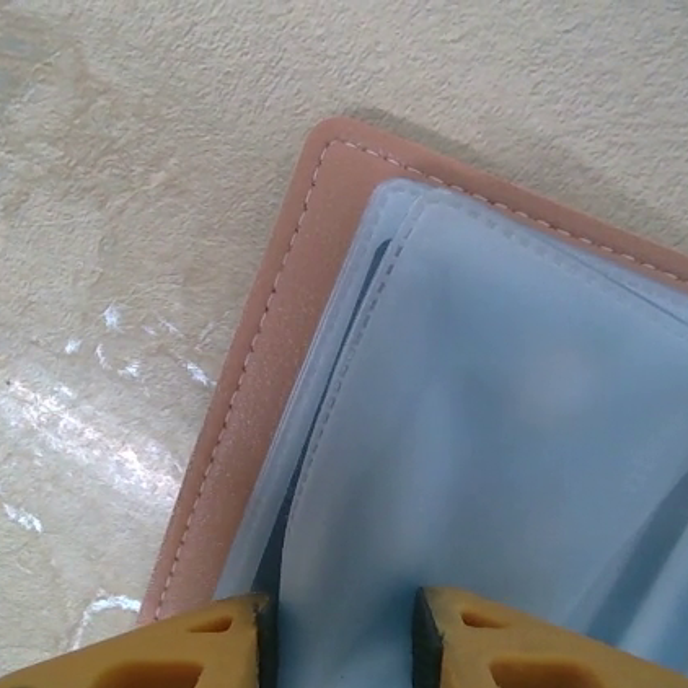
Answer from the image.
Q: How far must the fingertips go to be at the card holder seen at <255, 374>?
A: 3.9 centimeters
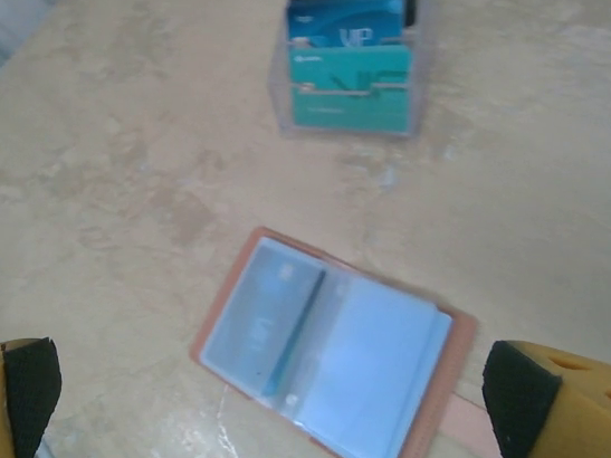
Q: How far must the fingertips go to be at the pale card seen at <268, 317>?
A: 20.1 centimeters
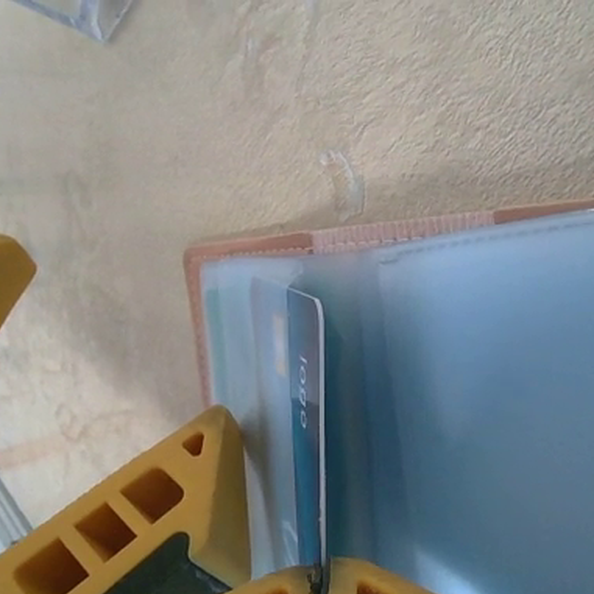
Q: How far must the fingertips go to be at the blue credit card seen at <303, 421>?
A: 3.3 centimeters
